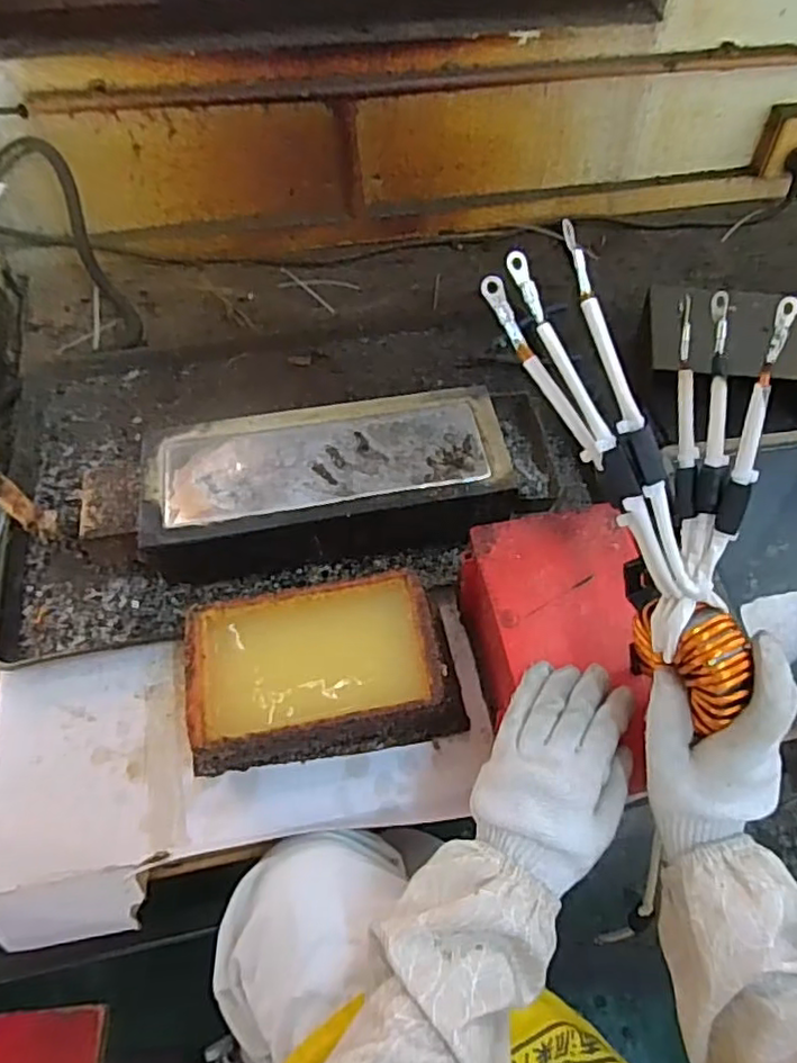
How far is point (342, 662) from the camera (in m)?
0.573
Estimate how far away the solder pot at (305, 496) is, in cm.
69.7
